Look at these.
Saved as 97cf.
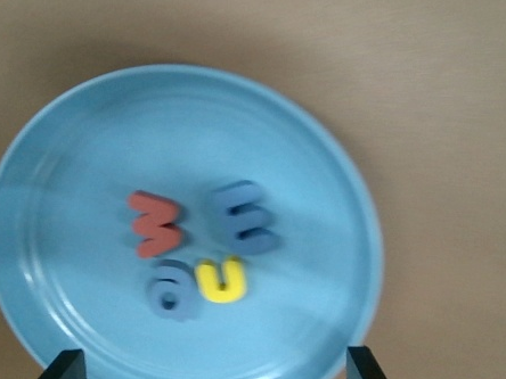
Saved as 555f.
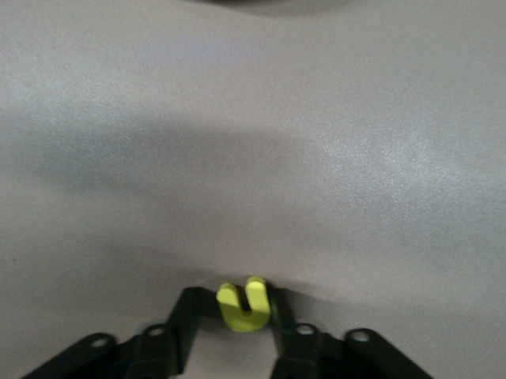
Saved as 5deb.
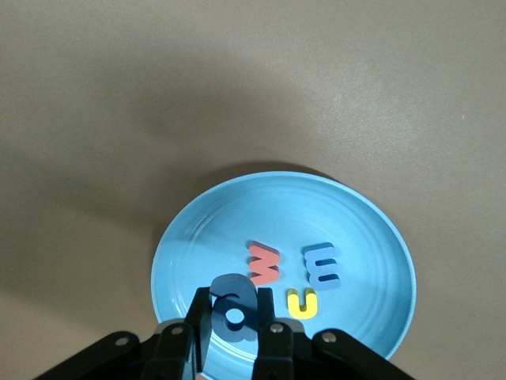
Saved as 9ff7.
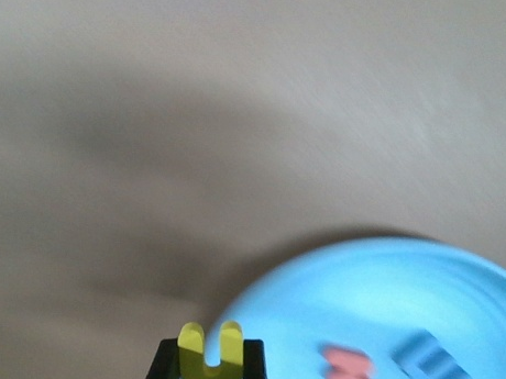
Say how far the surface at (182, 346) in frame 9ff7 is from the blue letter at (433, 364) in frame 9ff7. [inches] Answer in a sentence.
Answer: They're about 5.9 in apart.
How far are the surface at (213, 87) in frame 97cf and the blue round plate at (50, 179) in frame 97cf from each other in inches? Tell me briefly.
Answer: 3.8 in or so.
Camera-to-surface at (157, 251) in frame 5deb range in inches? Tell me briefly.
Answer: Roughly 8.7 in.
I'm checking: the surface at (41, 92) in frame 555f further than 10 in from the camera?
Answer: no
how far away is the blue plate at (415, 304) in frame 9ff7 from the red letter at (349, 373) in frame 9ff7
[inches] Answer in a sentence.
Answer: It's about 2.0 in.
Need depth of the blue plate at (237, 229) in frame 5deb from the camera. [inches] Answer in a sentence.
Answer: The depth is 9.3 in.
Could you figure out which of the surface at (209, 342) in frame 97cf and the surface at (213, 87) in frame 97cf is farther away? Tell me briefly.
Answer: Probably the surface at (209, 342) in frame 97cf.
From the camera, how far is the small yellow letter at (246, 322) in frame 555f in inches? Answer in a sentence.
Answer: The small yellow letter at (246, 322) in frame 555f sits about 5.9 in away.
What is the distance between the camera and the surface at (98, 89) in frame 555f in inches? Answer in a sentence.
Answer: It's 5.8 in away.
